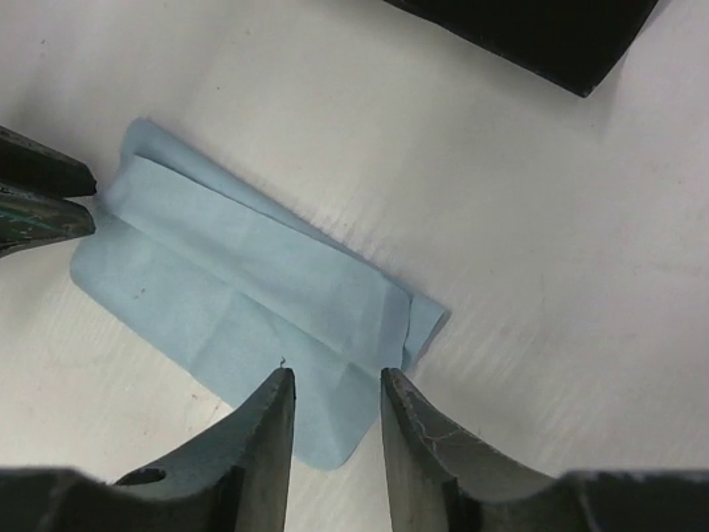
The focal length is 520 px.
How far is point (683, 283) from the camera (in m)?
0.151
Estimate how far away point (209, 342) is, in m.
0.190
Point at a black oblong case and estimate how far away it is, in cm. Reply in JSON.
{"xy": [544, 33], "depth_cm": 15.2}
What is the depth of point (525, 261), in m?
0.162
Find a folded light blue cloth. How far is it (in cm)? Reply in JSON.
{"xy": [238, 291], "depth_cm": 18.6}
